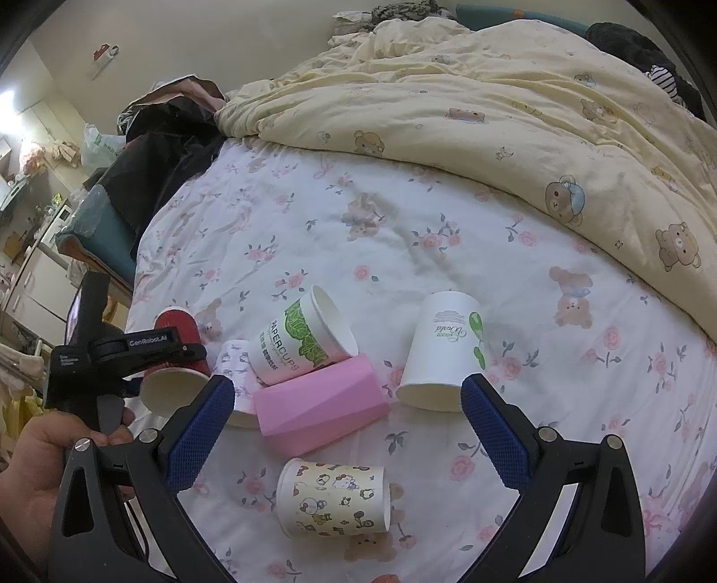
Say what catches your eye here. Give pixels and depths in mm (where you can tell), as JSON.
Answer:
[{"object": "red cup", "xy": [178, 323]}, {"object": "cartoon-printed cup", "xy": [332, 498], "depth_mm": 145}, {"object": "white cup", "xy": [442, 350], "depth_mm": 174}, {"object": "leaf cup", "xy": [305, 341], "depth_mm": 214}, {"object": "pink cup", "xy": [321, 399], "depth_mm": 189}]

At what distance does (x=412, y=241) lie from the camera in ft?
0.968

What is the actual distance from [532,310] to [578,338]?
0.054 m

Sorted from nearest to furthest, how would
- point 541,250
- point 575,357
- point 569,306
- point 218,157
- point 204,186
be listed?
point 575,357, point 569,306, point 541,250, point 204,186, point 218,157

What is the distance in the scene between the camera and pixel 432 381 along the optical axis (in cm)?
15.9

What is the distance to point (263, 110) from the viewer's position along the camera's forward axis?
53.0 cm

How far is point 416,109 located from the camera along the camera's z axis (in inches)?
12.51

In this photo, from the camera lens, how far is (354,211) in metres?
0.358

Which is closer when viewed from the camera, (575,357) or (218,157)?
(575,357)

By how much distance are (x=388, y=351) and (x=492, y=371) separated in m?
0.097

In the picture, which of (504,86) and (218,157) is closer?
(504,86)

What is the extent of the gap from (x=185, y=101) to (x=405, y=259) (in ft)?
3.669

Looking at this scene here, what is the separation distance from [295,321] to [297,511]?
5.73 inches

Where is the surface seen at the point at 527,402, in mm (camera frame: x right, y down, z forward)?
(147, 85, 180)

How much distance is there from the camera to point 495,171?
256 mm

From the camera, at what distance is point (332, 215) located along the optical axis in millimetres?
370

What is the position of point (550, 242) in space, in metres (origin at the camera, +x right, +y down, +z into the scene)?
(0.211, -0.058, 0.227)

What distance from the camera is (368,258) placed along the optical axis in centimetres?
31.5
